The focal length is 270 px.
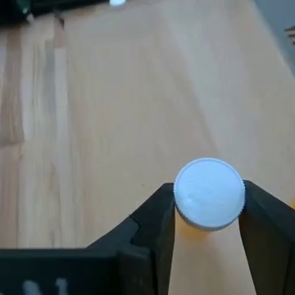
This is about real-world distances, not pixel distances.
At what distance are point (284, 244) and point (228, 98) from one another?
6.57 inches

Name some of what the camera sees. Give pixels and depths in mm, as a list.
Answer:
- small orange bottle (207, 194): 90 mm

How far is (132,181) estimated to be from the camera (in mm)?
191

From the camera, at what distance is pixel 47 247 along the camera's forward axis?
32.8 cm

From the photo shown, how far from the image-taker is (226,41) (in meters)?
0.244

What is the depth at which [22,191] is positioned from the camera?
1.208 feet

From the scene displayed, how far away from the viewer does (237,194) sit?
0.089 metres

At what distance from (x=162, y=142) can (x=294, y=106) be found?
0.360 ft

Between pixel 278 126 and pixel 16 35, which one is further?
pixel 16 35

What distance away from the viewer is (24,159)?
39.1 centimetres

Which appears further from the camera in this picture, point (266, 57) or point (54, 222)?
point (54, 222)

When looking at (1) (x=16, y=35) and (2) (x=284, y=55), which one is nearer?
(2) (x=284, y=55)

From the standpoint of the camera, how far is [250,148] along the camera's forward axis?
0.619ft

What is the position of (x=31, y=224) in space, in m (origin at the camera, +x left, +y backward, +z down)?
(0.142, -0.344, 0.096)

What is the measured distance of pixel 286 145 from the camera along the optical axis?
7.30 inches

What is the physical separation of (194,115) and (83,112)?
92 mm

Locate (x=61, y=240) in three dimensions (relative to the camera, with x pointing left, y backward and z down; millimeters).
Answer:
(102, -329, 111)

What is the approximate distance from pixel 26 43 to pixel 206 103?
0.428 meters
